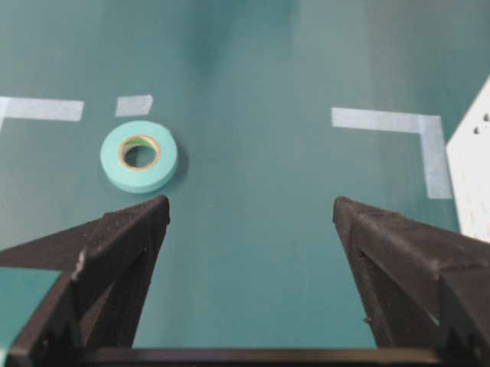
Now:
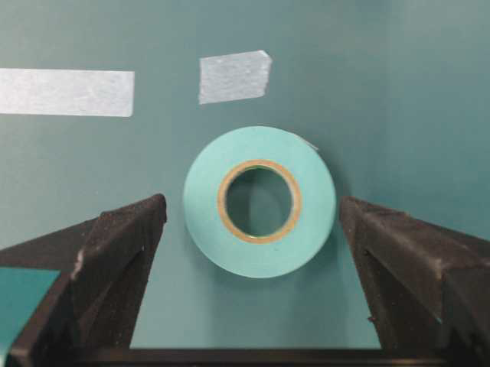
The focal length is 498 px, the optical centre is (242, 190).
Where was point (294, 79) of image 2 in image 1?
[163, 107]
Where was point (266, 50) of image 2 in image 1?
[151, 95]
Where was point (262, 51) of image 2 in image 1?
[149, 95]
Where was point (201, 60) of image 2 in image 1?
[118, 97]
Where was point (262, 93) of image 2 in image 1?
[147, 113]
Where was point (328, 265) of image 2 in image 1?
[174, 190]
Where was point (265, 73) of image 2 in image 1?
[149, 104]
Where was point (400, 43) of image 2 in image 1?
[215, 94]
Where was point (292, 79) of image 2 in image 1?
[162, 107]
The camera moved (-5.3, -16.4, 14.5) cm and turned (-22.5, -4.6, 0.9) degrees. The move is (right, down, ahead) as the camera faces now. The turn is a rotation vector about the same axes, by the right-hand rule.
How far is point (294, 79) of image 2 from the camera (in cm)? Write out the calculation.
In image 1: (163, 107)
Lens distortion: small
Corrected for the turn = (163, 107) rotated by (22.5, 4.6, -0.9) degrees = (192, -117)
Parallax in y = -117 - 79 = -196 px
Pixels from centre = -117 - 190 = -307 px
Depth = (focal length · move down - pixels from centre · move ahead) / parallax = (498 · (-16.4) - (-307) · 14.5) / (-196) = (-8167.2 - (-4451.5)) / (-196) = -3715.7 / (-196) = 19.0 cm
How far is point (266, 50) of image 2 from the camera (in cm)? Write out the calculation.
In image 1: (151, 95)
Lens distortion: small
Corrected for the turn = (151, 95) rotated by (22.5, 4.6, -0.9) degrees = (177, -133)
Parallax in y = -133 - 50 = -183 px
Pixels from centre = -133 - 190 = -323 px
Depth = (focal length · move down - pixels from centre · move ahead) / parallax = (498 · (-16.4) - (-323) · 14.5) / (-183) = (-8167.2 - (-4683.5)) / (-183) = -3483.7 / (-183) = 19.0 cm
